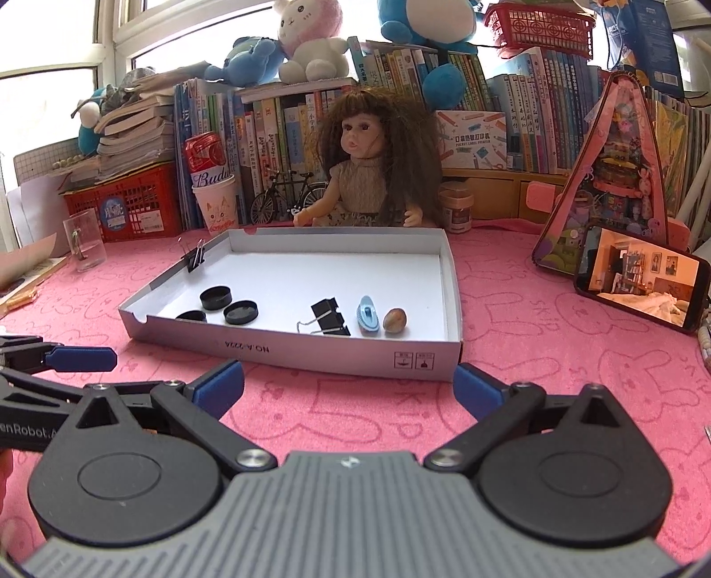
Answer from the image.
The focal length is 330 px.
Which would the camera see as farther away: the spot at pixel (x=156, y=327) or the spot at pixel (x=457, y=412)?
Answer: Between the spot at pixel (x=156, y=327) and the spot at pixel (x=457, y=412), the object deeper in the scene is the spot at pixel (x=156, y=327).
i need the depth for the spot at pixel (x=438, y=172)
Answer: From the look of it, the spot at pixel (x=438, y=172) is 418 mm from the camera.
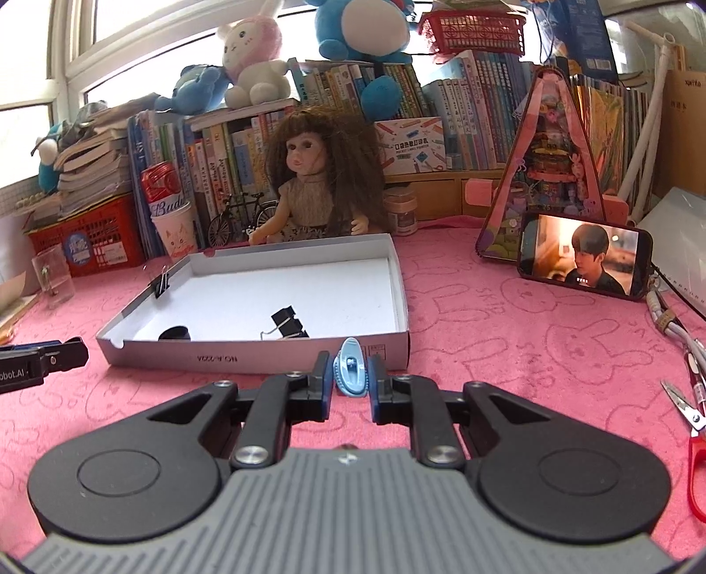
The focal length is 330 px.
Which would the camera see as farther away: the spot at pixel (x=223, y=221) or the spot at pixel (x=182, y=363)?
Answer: Between the spot at pixel (x=223, y=221) and the spot at pixel (x=182, y=363), the object deeper in the scene is the spot at pixel (x=223, y=221).
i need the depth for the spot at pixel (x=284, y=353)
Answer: From the look of it, the spot at pixel (x=284, y=353) is 242 mm from the camera.
